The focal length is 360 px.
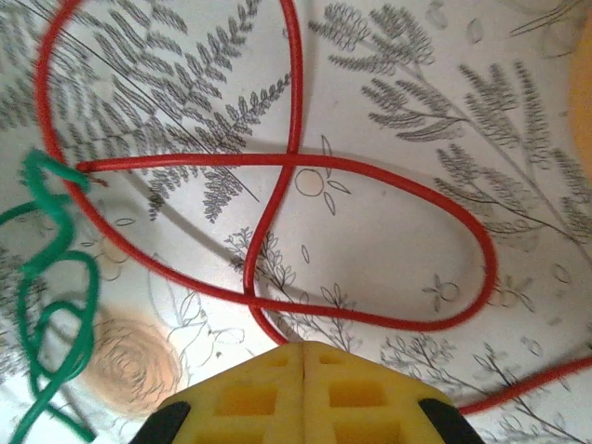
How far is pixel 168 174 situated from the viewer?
11.0 centimetres

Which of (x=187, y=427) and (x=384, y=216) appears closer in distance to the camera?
(x=187, y=427)

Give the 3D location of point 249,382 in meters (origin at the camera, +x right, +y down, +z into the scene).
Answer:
(-0.009, 0.031, 0.071)

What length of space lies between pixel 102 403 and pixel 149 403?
0.018 meters

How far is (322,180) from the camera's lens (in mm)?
105

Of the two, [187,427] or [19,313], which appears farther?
[19,313]

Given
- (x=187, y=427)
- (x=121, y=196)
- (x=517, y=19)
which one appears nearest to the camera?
(x=187, y=427)

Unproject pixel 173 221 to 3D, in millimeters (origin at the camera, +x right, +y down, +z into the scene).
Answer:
(-38, 0, 113)

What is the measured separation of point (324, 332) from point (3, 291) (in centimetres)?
11.3

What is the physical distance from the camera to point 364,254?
0.352ft

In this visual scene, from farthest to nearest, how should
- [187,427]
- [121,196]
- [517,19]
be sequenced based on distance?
[121,196], [517,19], [187,427]

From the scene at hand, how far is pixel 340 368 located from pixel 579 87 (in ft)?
0.296

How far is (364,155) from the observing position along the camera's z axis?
0.102m

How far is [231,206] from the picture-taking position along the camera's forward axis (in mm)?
110

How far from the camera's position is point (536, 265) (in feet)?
0.332

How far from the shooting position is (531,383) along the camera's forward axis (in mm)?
108

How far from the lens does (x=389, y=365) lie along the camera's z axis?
11.3cm

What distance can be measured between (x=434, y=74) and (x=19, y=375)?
0.173 metres

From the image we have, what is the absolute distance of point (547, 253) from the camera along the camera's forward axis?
3.94 inches

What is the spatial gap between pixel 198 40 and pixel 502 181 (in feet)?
0.304

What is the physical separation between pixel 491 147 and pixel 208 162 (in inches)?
3.05

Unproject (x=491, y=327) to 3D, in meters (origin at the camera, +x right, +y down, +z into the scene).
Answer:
(0.058, 0.031, 0.106)

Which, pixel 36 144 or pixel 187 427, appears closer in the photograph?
pixel 187 427
